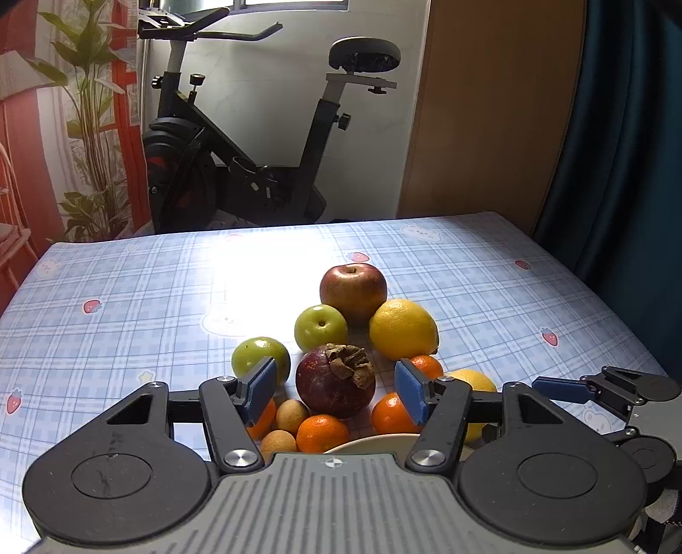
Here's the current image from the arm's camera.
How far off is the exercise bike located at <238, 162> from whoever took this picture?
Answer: Roughly 803 mm.
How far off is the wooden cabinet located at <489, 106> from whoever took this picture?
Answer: Roughly 481 mm.
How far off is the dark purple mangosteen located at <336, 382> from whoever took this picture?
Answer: Roughly 213 mm.
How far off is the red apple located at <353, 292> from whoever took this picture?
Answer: Roughly 294 mm.
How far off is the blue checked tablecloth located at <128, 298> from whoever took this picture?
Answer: Roughly 326 mm.
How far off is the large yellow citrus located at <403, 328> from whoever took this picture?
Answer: Roughly 263 mm.
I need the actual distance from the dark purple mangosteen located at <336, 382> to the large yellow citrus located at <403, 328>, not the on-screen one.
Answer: It's about 81 mm.
